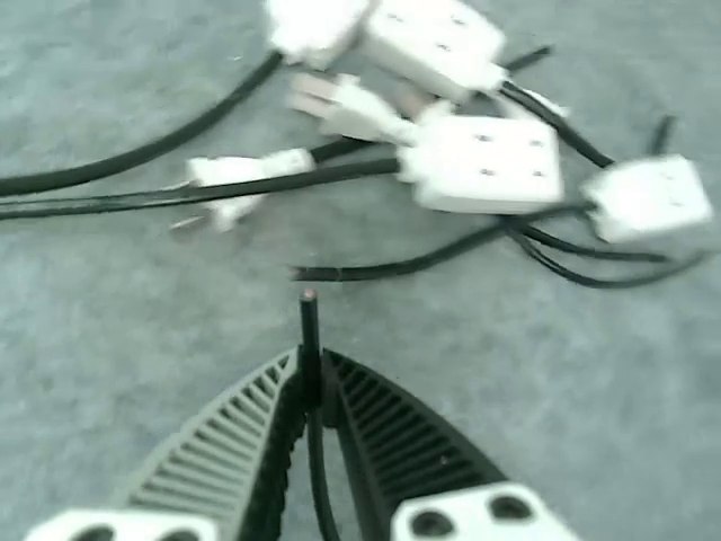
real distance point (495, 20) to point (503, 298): 136 millimetres
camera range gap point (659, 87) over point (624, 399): 62 millimetres
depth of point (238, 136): 185 millimetres
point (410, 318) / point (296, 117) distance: 87 millimetres
